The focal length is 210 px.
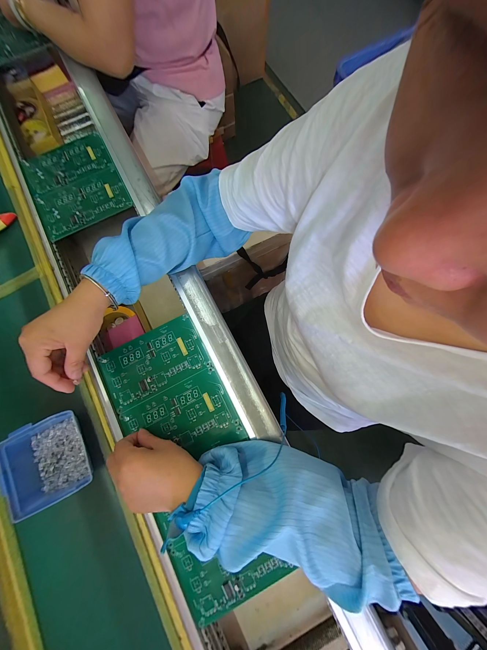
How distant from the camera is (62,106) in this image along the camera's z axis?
0.728 meters

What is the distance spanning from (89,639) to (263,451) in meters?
0.351

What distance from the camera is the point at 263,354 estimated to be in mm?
592

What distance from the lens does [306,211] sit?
247 millimetres

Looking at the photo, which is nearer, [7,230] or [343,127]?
[343,127]

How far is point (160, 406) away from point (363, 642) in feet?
1.339

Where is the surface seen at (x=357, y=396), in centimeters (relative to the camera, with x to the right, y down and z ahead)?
(15.3, 9.6, 27.7)

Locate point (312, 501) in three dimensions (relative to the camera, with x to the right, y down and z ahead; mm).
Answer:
(80, 204, 240)

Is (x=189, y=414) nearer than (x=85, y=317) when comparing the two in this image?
No

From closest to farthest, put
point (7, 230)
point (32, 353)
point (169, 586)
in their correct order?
point (32, 353), point (169, 586), point (7, 230)

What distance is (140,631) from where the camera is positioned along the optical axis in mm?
290

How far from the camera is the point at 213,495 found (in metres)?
0.235

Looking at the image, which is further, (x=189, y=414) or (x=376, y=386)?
(x=189, y=414)

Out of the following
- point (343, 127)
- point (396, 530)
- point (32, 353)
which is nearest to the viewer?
point (343, 127)

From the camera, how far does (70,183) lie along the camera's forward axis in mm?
455

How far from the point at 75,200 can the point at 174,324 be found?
1.182 ft

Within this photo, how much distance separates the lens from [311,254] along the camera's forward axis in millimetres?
275

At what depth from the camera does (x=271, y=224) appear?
32.2 centimetres

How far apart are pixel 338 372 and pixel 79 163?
27.05 inches

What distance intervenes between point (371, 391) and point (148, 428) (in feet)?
1.086

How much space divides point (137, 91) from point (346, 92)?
108.8cm

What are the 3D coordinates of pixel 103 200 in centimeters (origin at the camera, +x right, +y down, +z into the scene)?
(-29.5, -26.2, 43.6)

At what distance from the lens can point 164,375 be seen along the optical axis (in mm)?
347
